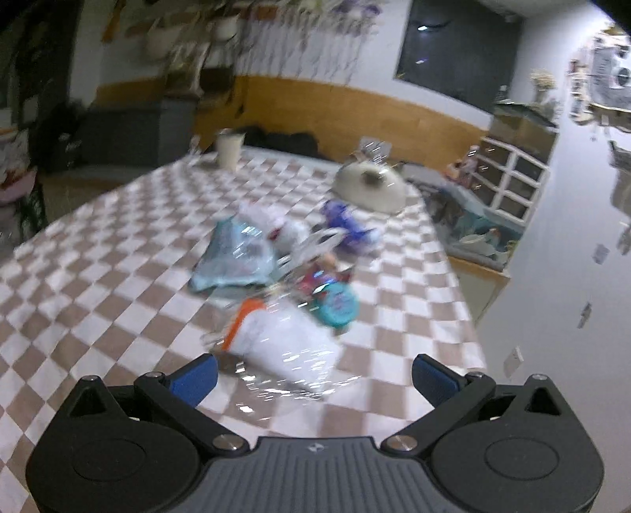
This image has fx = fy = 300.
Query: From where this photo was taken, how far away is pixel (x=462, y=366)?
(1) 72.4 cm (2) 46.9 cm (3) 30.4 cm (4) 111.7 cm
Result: 3
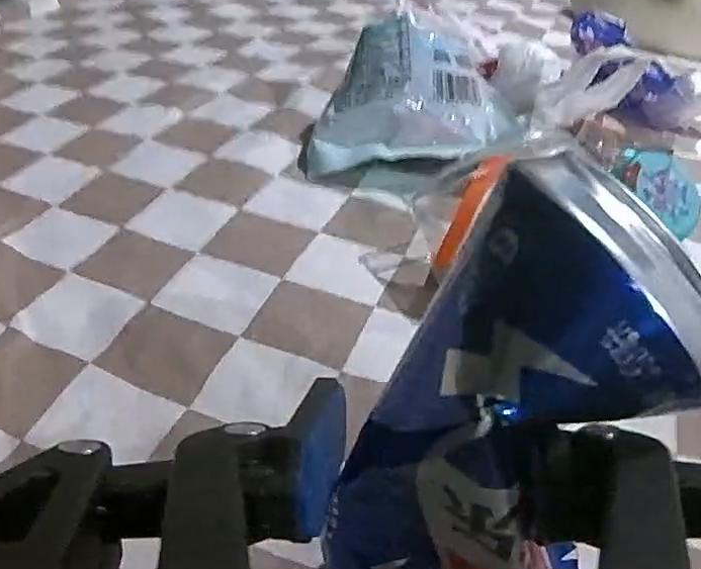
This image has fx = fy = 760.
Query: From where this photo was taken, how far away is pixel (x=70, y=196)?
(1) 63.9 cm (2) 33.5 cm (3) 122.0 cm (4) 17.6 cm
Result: 2
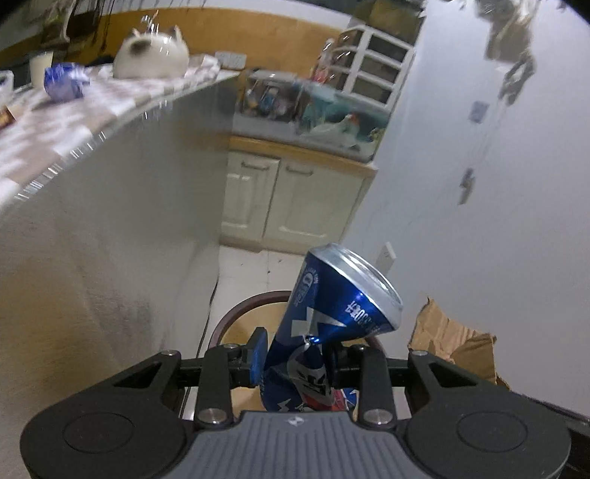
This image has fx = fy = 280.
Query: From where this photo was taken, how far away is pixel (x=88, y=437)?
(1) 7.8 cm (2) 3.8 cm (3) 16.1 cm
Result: 2
